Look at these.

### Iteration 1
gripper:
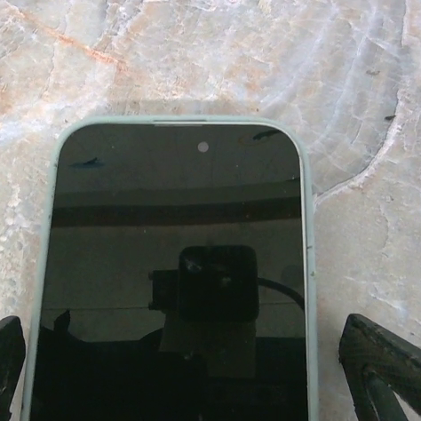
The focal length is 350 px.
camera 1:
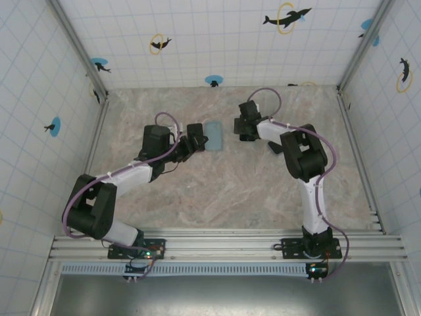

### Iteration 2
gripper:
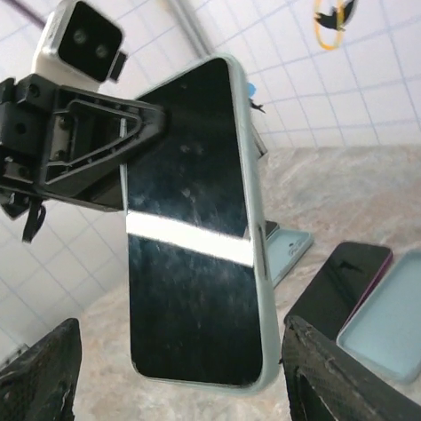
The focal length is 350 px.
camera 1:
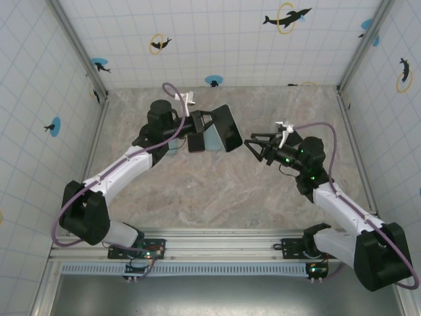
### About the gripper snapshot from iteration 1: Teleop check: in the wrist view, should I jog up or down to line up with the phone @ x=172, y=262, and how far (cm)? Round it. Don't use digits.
up two centimetres

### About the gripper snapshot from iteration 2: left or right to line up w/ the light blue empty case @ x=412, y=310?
right

